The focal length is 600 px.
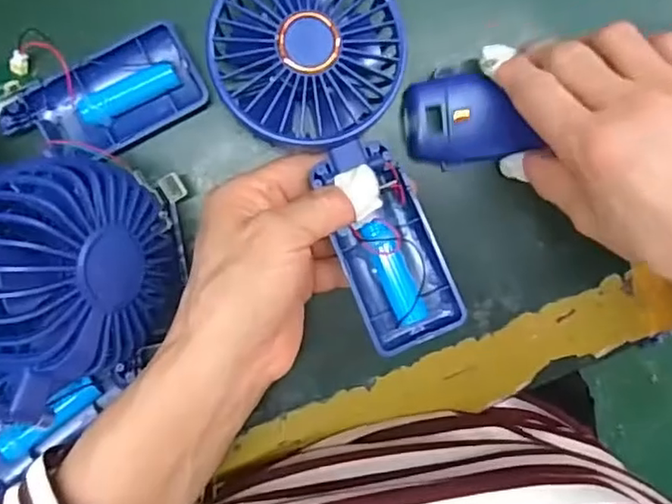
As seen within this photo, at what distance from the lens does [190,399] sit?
0.770ft

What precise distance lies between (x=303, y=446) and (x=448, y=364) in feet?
0.28

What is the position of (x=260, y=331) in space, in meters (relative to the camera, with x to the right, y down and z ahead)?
(-0.029, 0.031, 0.236)

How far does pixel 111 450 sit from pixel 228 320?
0.07m

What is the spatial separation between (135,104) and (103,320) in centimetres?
11.7

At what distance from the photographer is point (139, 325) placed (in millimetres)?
247

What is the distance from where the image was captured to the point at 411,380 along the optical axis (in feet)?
1.05

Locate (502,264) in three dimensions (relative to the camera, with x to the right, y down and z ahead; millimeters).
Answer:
(87, 6, 316)

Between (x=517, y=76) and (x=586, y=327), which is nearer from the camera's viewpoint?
(x=517, y=76)

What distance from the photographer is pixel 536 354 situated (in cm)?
32.3

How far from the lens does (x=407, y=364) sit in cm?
31.9

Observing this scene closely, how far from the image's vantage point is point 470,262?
31.7 centimetres

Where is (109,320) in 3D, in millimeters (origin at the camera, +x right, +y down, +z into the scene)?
(-87, 26, 232)

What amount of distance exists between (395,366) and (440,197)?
9.1cm

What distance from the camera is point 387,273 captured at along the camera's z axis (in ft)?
0.93

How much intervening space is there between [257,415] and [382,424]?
6.5cm

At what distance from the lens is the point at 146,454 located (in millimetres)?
239

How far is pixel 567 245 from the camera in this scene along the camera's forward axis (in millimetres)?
312

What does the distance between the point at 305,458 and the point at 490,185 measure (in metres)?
0.17

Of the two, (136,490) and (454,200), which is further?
(454,200)
